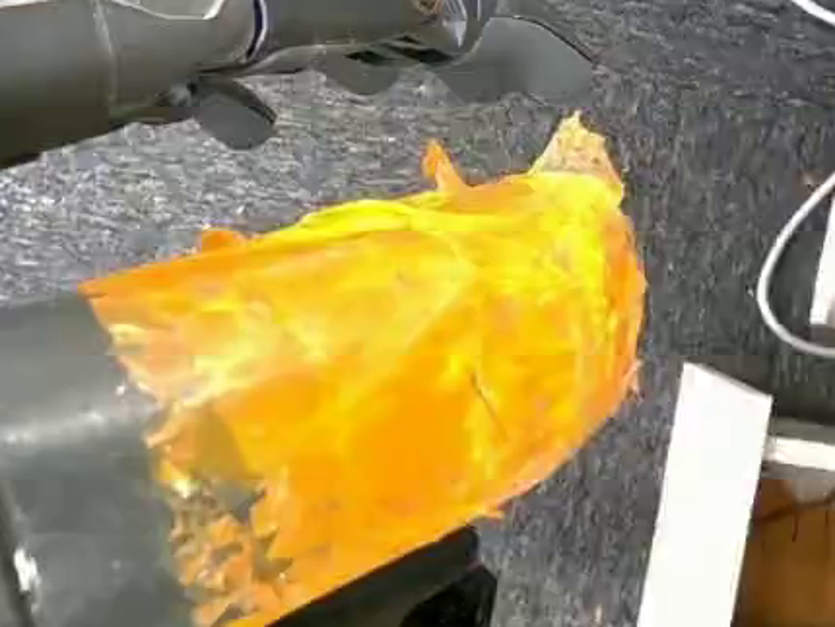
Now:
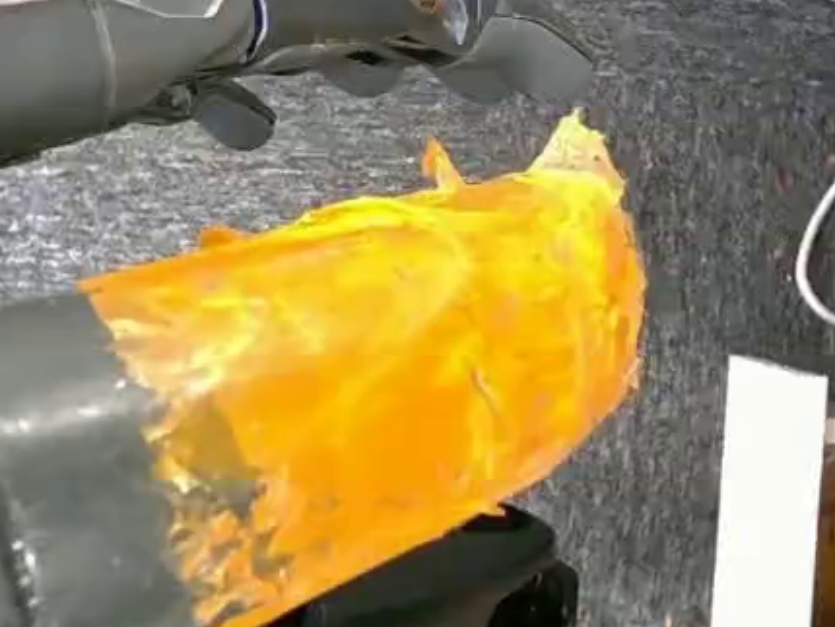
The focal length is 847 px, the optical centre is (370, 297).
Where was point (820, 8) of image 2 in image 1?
[811, 28]
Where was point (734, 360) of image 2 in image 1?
[688, 368]
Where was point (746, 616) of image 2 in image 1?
[671, 616]
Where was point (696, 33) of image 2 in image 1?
[686, 41]
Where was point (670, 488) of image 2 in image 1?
[614, 485]
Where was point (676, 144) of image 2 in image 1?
[655, 150]
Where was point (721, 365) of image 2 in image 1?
[675, 372]
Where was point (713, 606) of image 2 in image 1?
[642, 602]
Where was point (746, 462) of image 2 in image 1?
[688, 469]
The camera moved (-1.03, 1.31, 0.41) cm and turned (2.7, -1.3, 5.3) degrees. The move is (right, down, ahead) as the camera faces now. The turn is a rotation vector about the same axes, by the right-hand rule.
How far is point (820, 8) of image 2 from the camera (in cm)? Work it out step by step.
Match in image 1: (811, 28)
Lens distortion: small
With the camera's turn undone = (811, 28) rotated by (-2.7, 1.3, -5.3) degrees = (804, 28)
Disparity in y = 28 − 8 = 20 px
Pixels from centre = 28 − 297 = -269 px
Depth = (focal length × move down − pixels from centre × move ahead) ÷ disparity = (847 × 1.31 − (-269) × 0.41) ÷ 20 = (1109.57 − (-110.29)) ÷ 20 = 1219.86 ÷ 20 = 61.0 cm
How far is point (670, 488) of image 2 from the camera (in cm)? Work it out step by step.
Match in image 1: (614, 485)
Lens distortion: small
With the camera's turn undone = (614, 485) rotated by (-2.7, 1.3, -5.3) degrees = (656, 504)
Disparity in y = 504 − 488 = 16 px
Pixels from centre = 504 − 297 = 207 px
Depth = (focal length × move down − pixels from centre × move ahead) ÷ disparity = (847 × 1.31 − 207 × 0.41) ÷ 16 = (1109.57 − 84.87) ÷ 16 = 1024.7 ÷ 16 = 64.0 cm
